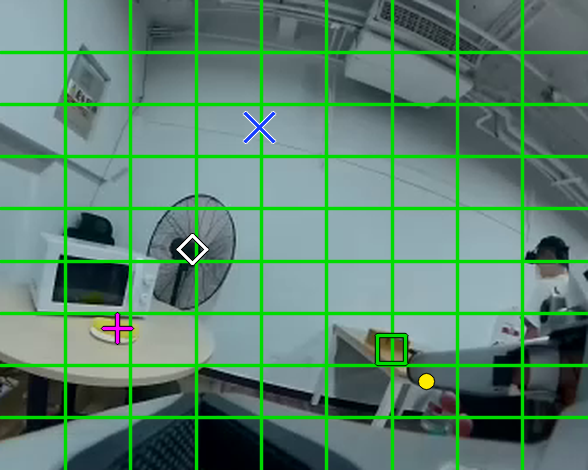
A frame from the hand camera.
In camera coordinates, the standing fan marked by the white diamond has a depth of 1.7m.
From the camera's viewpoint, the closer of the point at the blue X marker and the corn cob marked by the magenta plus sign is the corn cob marked by the magenta plus sign.
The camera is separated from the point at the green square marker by 1.9m.
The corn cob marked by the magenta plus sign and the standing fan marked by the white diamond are 1.0m apart.
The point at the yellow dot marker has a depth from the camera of 0.2m.
